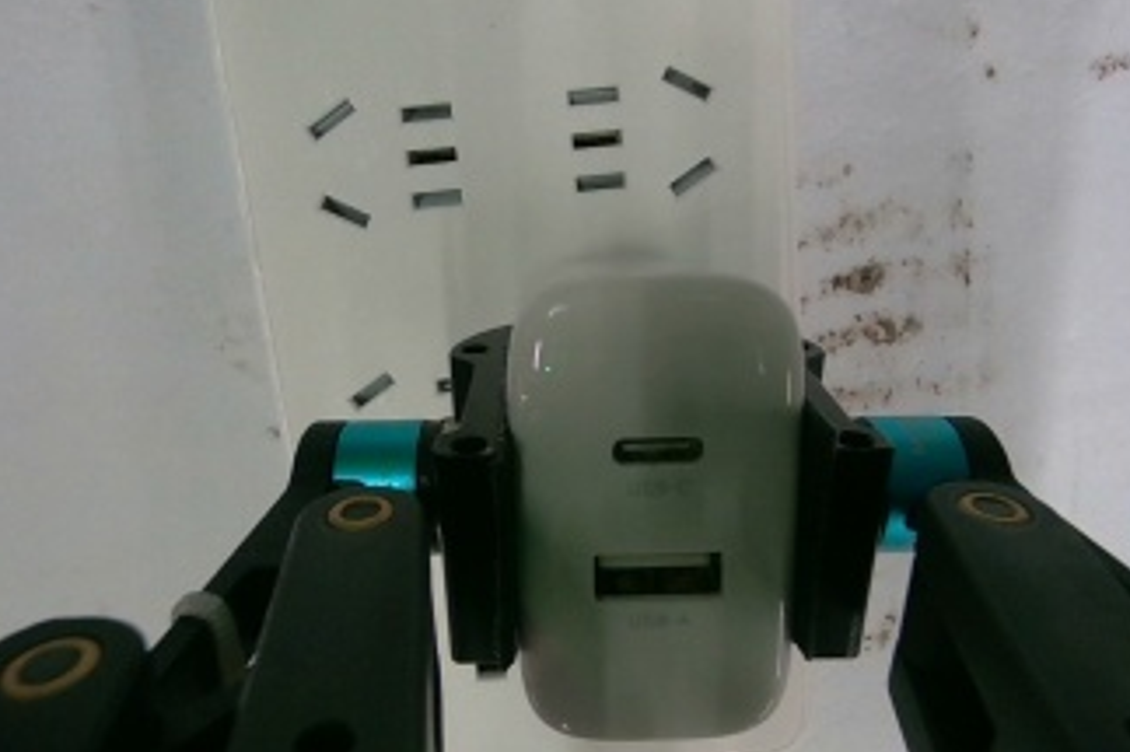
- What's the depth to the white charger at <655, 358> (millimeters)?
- It's about 85 millimeters away.
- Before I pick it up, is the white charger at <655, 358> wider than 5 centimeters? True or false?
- False.
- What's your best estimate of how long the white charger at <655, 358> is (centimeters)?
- Roughly 5.4 centimeters.
